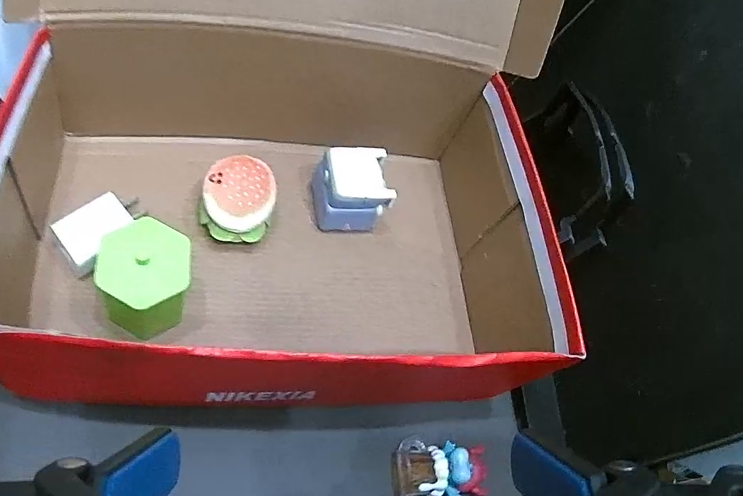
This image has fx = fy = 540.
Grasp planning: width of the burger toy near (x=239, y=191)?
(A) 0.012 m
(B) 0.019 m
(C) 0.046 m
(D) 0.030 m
C
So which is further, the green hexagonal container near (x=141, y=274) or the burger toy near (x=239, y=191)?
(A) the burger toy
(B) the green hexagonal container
A
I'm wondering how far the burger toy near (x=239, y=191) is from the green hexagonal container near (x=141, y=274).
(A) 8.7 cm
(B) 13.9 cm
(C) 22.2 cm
A
